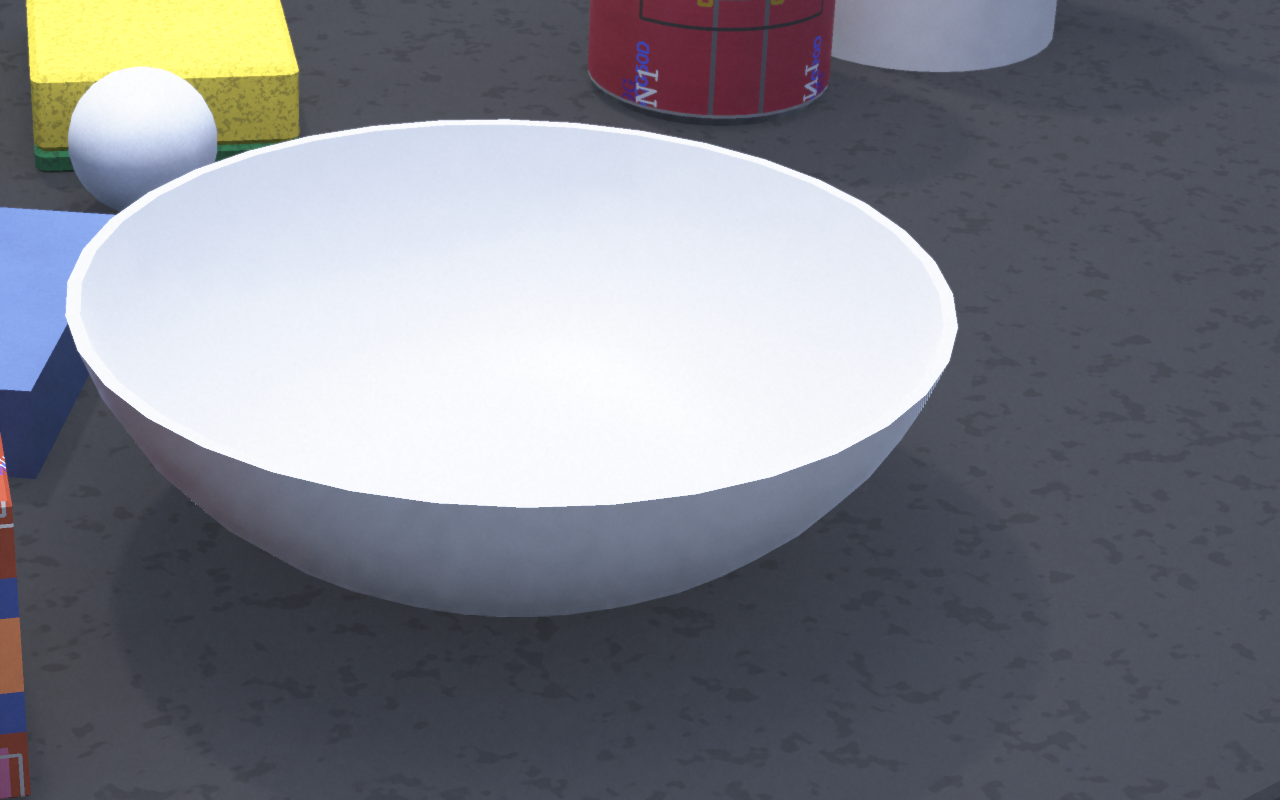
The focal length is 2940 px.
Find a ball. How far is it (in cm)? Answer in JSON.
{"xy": [139, 134], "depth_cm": 77.3}
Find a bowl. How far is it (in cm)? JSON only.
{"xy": [510, 356], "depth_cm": 71.1}
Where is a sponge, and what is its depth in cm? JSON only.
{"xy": [177, 42], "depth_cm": 83.4}
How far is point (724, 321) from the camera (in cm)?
70.3
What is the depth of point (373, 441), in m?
0.682
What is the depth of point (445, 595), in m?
0.584
